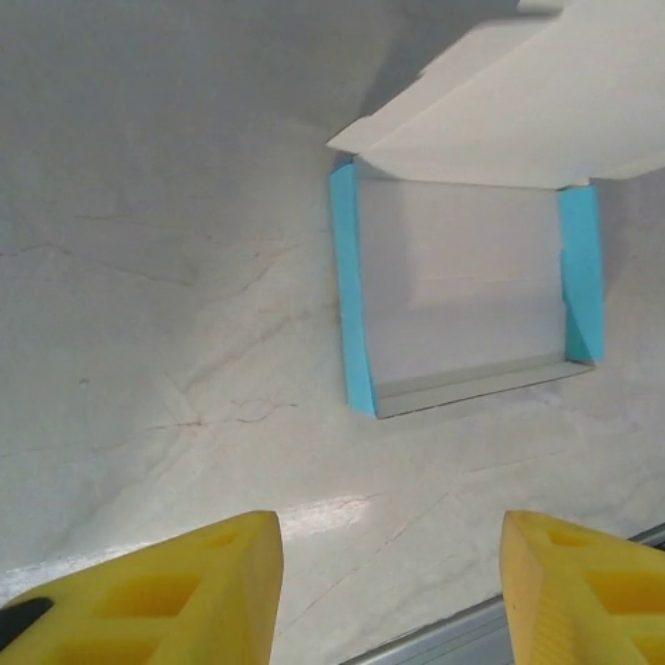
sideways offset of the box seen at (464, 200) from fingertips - Right by 0.051 meters
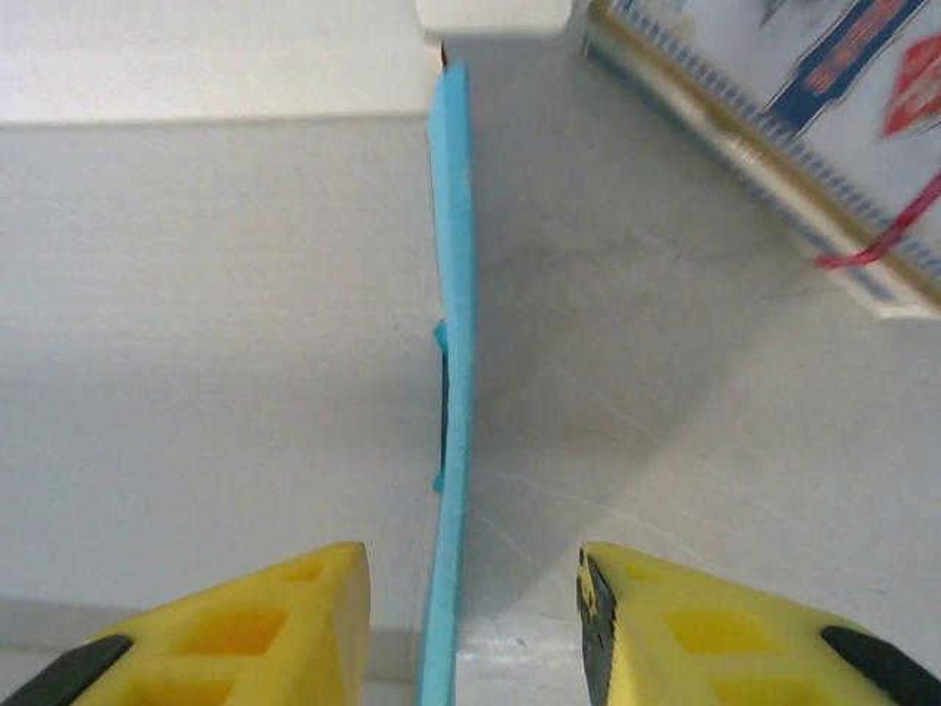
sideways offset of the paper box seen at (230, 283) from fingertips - Left by 0.057 meters
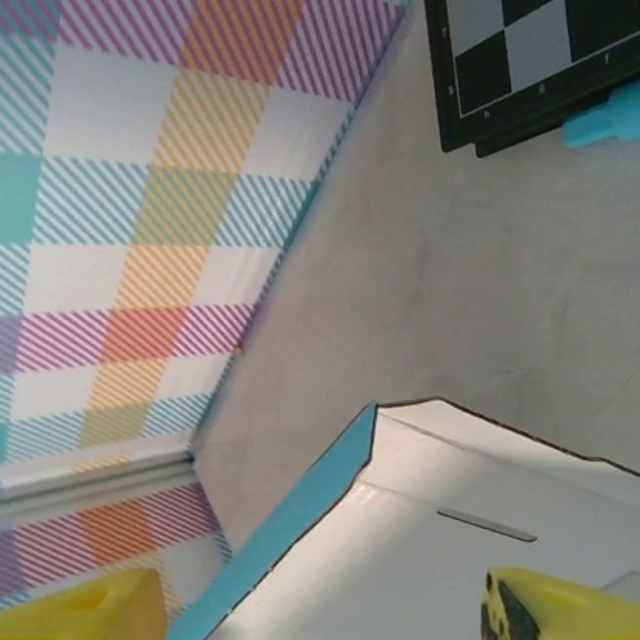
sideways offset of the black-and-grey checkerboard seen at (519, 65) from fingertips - Right by 0.125 meters
